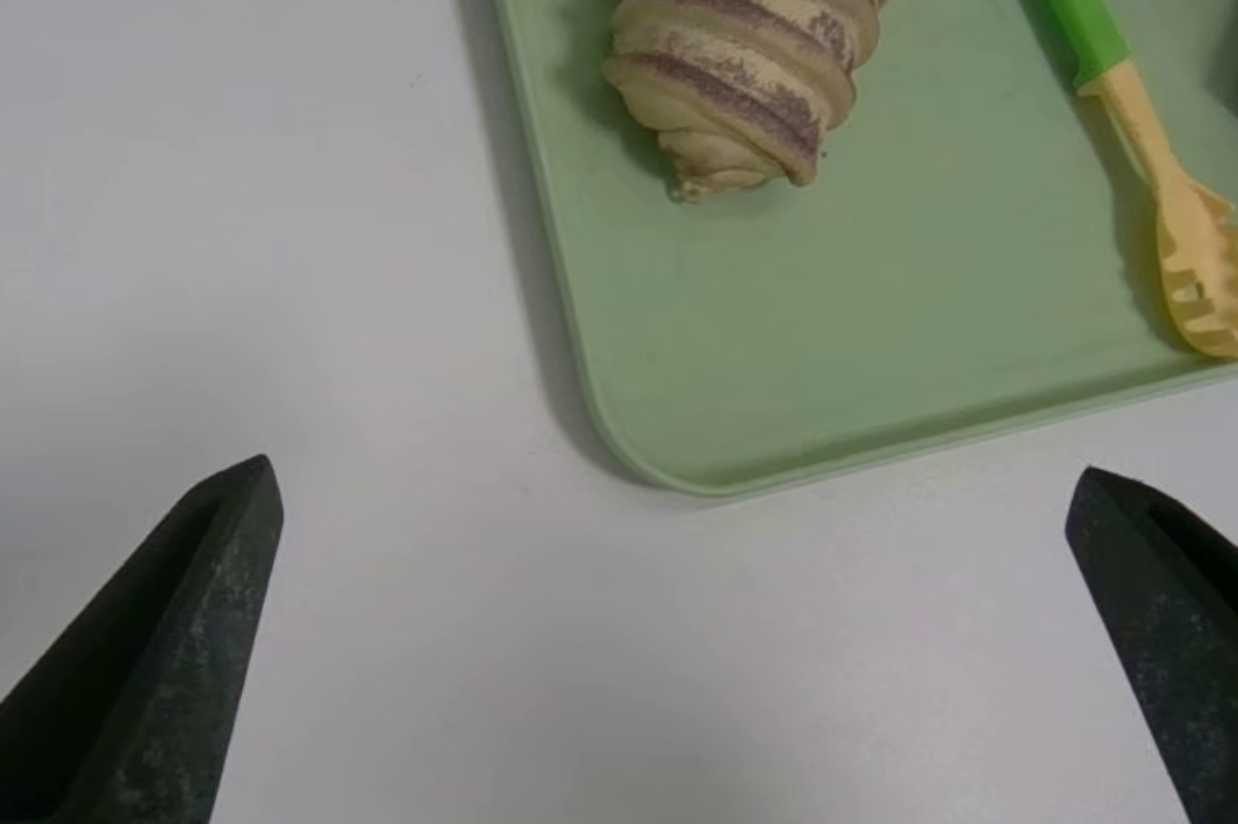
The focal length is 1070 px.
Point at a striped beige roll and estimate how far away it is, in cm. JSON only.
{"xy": [747, 25], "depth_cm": 24.6}
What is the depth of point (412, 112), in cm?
26.4
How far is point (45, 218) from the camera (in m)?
0.237
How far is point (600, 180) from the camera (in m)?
0.276
